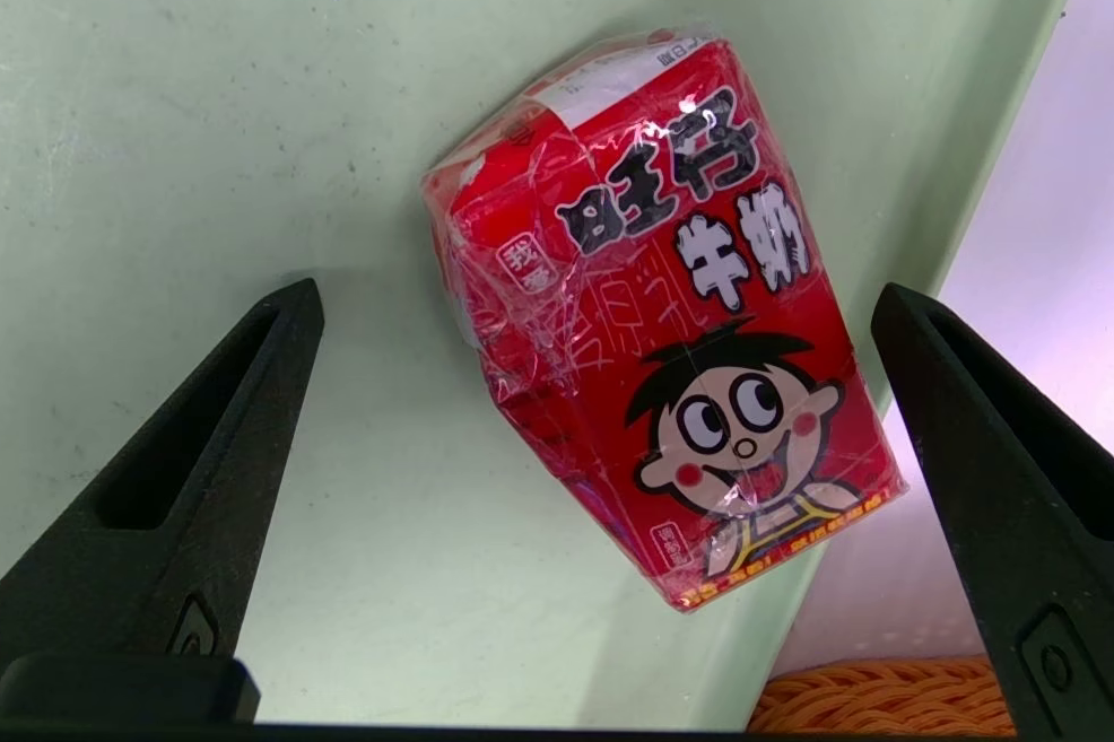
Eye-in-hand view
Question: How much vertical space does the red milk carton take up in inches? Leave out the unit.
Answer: 1.5

